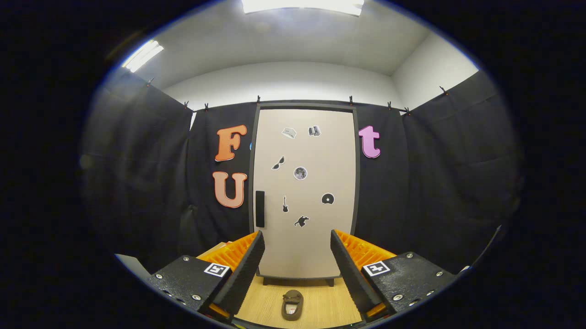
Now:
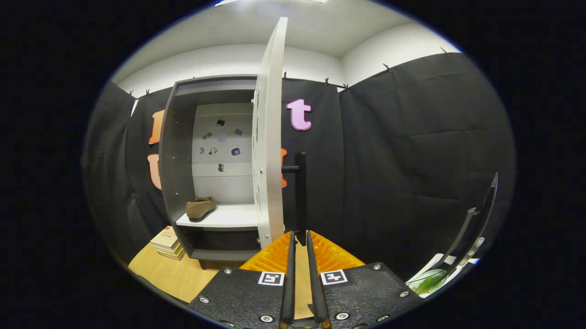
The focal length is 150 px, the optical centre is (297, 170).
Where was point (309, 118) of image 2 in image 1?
[378, 145]
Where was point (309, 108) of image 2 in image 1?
[378, 135]
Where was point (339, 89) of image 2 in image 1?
[401, 113]
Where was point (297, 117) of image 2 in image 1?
[367, 145]
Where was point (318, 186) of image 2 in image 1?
[384, 213]
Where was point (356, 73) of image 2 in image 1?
[411, 94]
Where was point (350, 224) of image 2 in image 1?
[405, 248]
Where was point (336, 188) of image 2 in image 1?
[399, 214]
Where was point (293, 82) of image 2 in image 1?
[359, 106]
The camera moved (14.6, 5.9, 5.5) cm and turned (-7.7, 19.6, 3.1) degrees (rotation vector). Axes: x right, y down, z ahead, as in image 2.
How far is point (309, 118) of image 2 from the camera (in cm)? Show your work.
Match in image 1: (378, 145)
Lens distortion: too large to triangulate
Estimated depth ≈ 104.8 cm
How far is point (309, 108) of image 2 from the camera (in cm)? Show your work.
Match in image 1: (378, 135)
Lens distortion: too large to triangulate
Estimated depth ≈ 104.1 cm
